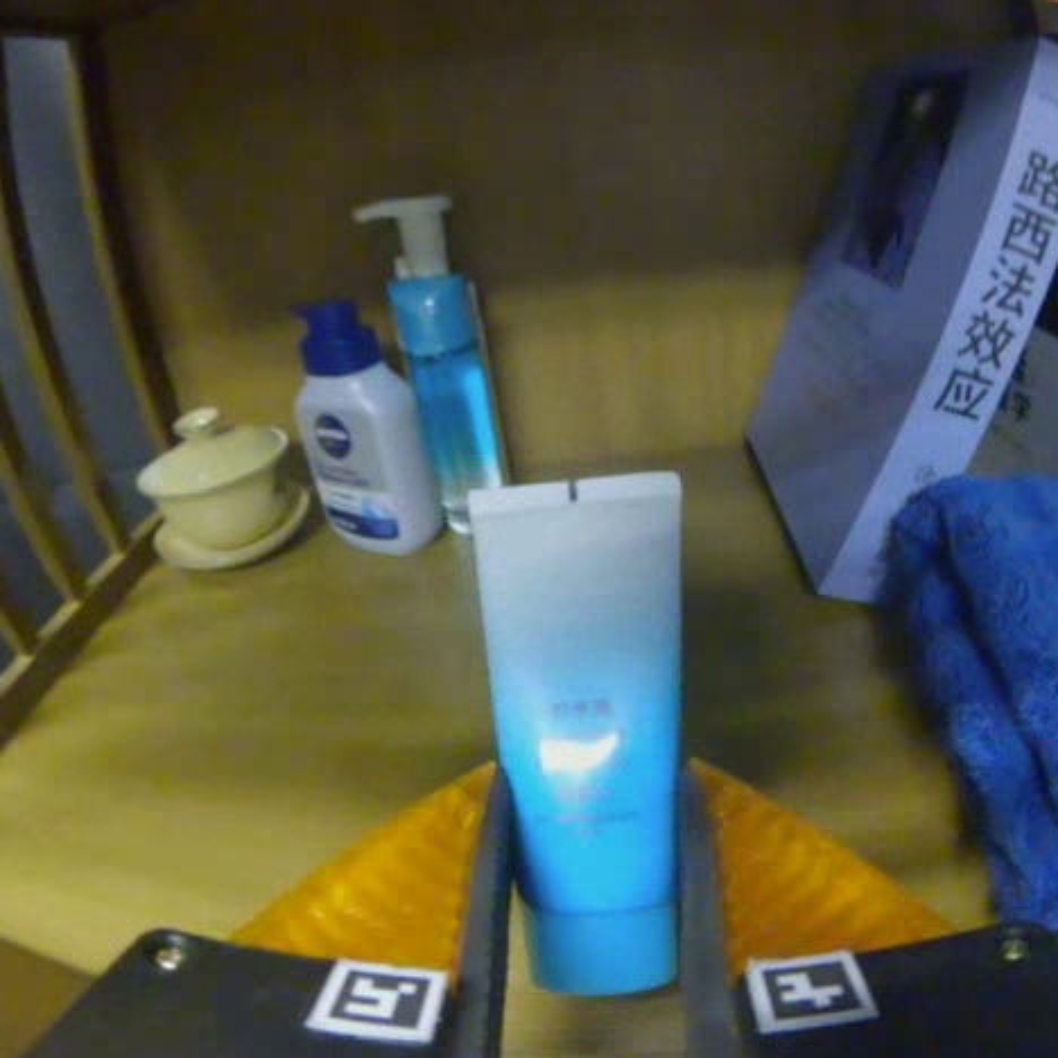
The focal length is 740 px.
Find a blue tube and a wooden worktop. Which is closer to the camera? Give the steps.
Blue tube: at (582, 717), depth ≈ 12.4 cm
Wooden worktop: at (218, 717), depth ≈ 24.7 cm
Compare the depths: 12.4 < 24.7
Closer: blue tube
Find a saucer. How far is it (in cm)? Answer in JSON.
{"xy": [233, 548], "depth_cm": 33.6}
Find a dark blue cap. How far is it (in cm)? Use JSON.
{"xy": [335, 342], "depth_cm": 29.4}
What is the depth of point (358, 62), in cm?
29.7
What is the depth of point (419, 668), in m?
0.270
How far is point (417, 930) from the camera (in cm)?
8.1
